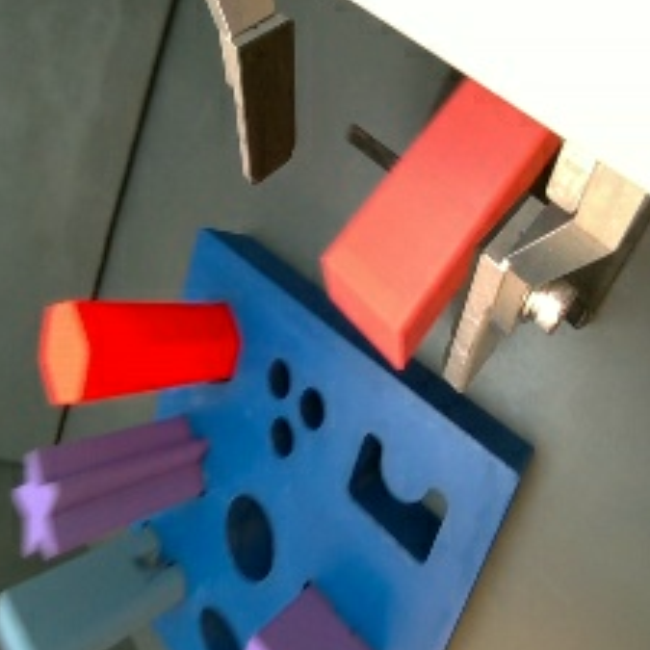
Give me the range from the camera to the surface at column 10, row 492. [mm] Roughly 483 millimeters from the viewpoint.
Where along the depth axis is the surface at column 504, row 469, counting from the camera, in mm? Close to 205 millimeters.
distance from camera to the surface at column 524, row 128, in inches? I'd say 7.3 inches.
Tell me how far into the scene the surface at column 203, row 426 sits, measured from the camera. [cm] That's 31.1 centimeters.
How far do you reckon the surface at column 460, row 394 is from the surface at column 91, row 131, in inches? Close to 14.2 inches.
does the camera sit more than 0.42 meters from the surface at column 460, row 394 no
